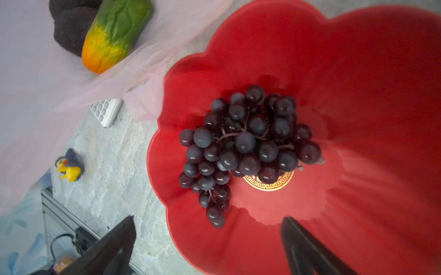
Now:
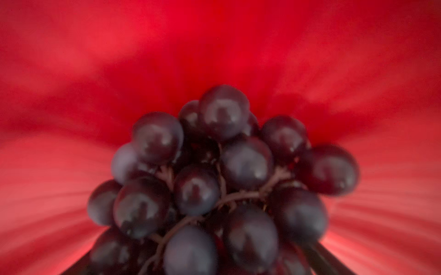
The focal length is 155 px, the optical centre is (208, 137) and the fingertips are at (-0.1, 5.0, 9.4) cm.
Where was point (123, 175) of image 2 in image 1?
[234, 102]
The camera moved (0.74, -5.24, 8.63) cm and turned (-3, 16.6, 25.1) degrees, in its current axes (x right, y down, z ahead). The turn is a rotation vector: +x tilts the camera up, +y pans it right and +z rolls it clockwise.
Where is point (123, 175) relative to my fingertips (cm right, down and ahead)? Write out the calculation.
Same point in image 1: (234, 102)
Lens distortion: small, but non-square pixels can throw off triangulation
Depth by eye ≈ 7.7 cm
Right of the camera = (x − centre x) × depth / focal length = (123 − 208) × 7.7 / 155 = -4.2 cm
Down from the camera = (y − centre y) × depth / focal length = (175 − 137) × 7.7 / 155 = 1.9 cm
From the fingertips = (right, down, depth) − fingertips = (-4.2, 1.9, 7.7) − (-0.1, 5.0, 9.4) = (-4.1, -3.1, -1.7) cm
Would the fingertips close on that exact spot? no
